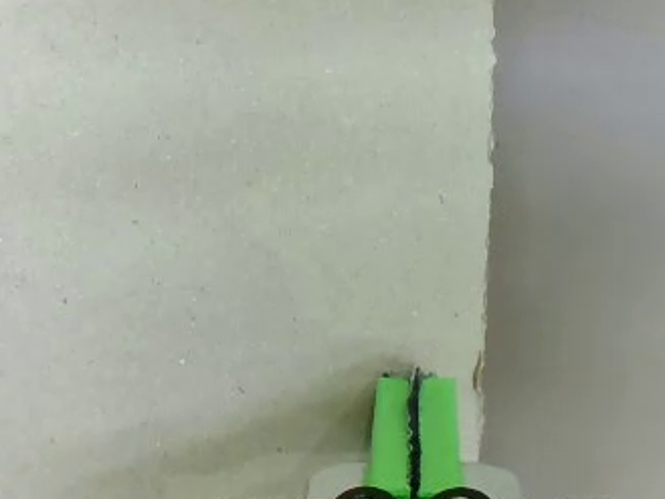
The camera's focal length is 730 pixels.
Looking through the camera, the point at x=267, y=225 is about 131 millimeters away.
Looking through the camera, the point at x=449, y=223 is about 134 millimeters away.
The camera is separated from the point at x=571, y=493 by 221 millimeters.
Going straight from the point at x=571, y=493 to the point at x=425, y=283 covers 126 millimeters.
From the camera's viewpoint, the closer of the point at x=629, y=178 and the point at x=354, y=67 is the point at x=354, y=67.
